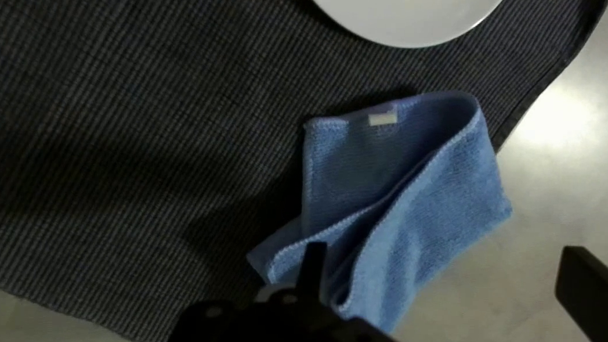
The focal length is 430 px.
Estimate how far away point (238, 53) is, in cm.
21.1
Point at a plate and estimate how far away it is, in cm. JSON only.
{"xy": [405, 24], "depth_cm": 22.1}
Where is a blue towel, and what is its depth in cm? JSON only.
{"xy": [405, 199], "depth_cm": 21.9}
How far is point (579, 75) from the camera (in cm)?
27.4
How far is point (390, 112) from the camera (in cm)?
22.0
